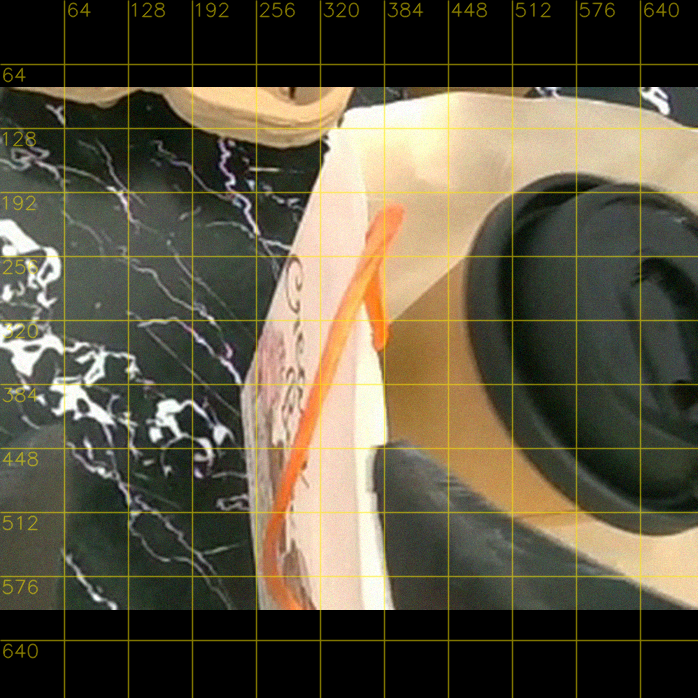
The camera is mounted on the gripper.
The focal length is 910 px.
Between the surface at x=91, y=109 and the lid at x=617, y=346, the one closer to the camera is the lid at x=617, y=346.
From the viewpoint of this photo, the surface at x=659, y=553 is 30 cm away.
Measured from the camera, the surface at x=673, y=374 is 21 cm away.
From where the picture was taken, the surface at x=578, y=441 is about 20 cm away.
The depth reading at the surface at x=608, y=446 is 20 cm.
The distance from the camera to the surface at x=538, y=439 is 20 cm.
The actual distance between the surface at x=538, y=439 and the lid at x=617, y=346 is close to 3 cm.
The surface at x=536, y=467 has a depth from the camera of 20 cm.
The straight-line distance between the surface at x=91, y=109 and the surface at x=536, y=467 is 41 cm.
